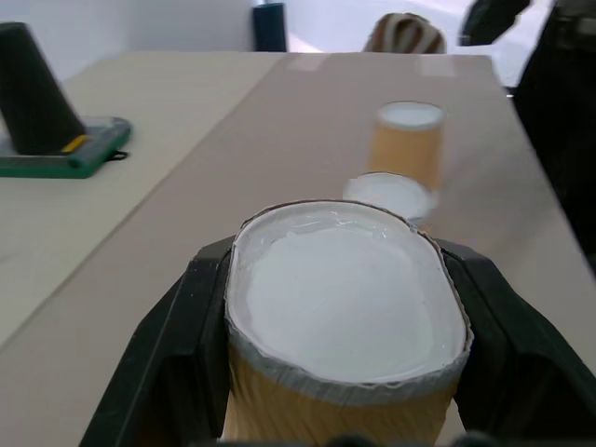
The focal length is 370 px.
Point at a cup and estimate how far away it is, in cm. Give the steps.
Pixel: (406, 140)
Opposite edges: (373, 137), (439, 149)
Size in the image = √((439 − 373)² + (149 − 137)²) = 67 px
Physical size ≈ 5.1 cm
Depth = focal length × physical size ÷ size in the image = 370 × 5.1 ÷ 67 = 28.2 cm
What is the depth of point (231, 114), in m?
0.515
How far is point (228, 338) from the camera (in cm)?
6.7
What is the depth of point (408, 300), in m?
0.073
